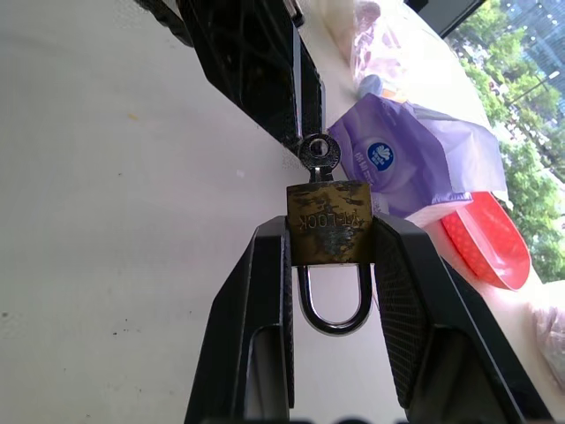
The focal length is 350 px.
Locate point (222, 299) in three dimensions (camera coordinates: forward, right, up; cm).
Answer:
(6.7, -1.1, -1.7)

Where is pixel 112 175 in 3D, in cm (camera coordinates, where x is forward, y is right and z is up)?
(17.9, -8.5, 1.9)

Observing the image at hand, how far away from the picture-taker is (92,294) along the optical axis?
0.479 ft

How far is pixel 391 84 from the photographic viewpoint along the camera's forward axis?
43.2 centimetres

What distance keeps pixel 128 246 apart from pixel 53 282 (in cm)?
3.4

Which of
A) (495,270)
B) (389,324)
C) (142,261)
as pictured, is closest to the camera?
(389,324)

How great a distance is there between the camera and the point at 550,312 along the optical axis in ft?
1.379

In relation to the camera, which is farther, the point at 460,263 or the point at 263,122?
the point at 460,263

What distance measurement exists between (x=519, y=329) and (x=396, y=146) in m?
0.284

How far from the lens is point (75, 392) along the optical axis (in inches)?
5.02

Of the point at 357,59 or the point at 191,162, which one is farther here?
the point at 357,59

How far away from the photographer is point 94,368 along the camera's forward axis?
0.439ft

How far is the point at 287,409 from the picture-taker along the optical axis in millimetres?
70

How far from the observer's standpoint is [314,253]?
3.71 inches

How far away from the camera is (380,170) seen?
1.036ft

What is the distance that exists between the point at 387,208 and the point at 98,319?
9.56 inches

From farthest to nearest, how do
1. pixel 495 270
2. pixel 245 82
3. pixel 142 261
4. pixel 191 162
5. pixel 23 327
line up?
pixel 495 270, pixel 191 162, pixel 142 261, pixel 23 327, pixel 245 82

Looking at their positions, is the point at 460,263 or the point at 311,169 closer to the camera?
the point at 311,169

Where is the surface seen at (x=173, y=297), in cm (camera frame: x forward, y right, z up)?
(16.4, -4.9, -4.0)

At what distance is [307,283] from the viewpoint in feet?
0.324

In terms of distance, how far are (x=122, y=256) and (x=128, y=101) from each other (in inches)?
3.99

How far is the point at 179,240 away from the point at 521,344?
413 millimetres

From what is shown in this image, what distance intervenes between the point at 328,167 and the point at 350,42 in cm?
42.4
